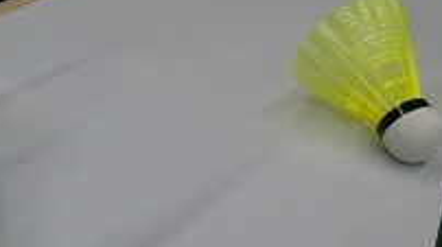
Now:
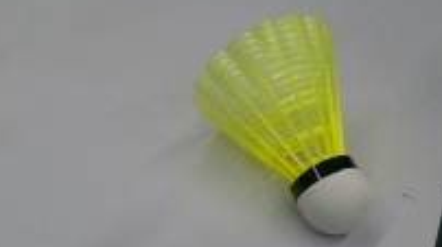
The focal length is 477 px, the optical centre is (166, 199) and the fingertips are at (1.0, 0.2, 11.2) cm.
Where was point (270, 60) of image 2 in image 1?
[362, 26]
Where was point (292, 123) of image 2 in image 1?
[380, 74]
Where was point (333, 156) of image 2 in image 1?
[413, 98]
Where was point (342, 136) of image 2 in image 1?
[419, 85]
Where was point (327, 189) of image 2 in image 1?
[410, 121]
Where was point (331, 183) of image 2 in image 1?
[413, 117]
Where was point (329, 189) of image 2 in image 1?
[411, 121]
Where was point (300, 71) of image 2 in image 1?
[387, 35]
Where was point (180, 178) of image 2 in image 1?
[280, 127]
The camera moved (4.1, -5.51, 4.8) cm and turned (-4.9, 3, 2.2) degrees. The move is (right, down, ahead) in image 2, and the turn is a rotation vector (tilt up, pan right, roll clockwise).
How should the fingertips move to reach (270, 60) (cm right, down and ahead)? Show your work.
In image 1: (362, 26)
Lens distortion: small
Without the rotation = (362, 26) rotated by (4.9, -3, -2.2) degrees = (332, -25)
Disparity in y = -25 - 60 = -85 px
Pixels from centre = -25 - 199 = -224 px
Depth = (focal length · move down - pixels from centre · move ahead) / disparity = (477 · (-5.51) - (-224) · 4.8) / (-85) = (-2628.27 - (-1075.2)) / (-85) = -1553.07 / (-85) = 18.3 cm
Right of the camera = (x - centre x) · depth / focal length = (270 - 166) · 18.3 / 477 = 4.0 cm
Down from the camera = (y - centre y) · depth / focal length = (60 - 199) · 18.3 / 477 = -5.3 cm
From the fingertips = (right, down, depth) - fingertips = (4.0, -5.3, 18.3) - (1.0, 0.2, 11.2) = (3.0, -5.5, 7.1) cm
Between the fingers? no
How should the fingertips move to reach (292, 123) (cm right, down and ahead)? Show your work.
In image 1: (380, 74)
Lens distortion: small
Without the rotation = (380, 74) rotated by (4.9, -3, -2.2) degrees = (350, 25)
Disparity in y = 25 - 123 = -98 px
Pixels from centre = 25 - 199 = -174 px
Depth = (focal length · move down - pixels from centre · move ahead) / disparity = (477 · (-5.51) - (-174) · 4.8) / (-98) = (-2628.27 - (-835.2)) / (-98) = -1793.07 / (-98) = 18.3 cm
Right of the camera = (x - centre x) · depth / focal length = (292 - 166) · 18.3 / 477 = 4.8 cm
Down from the camera = (y - centre y) · depth / focal length = (123 - 199) · 18.3 / 477 = -2.9 cm
From the fingertips = (right, down, depth) - fingertips = (4.8, -2.9, 18.3) - (1.0, 0.2, 11.2) = (3.8, -3.1, 7.1) cm
Between the fingers? no
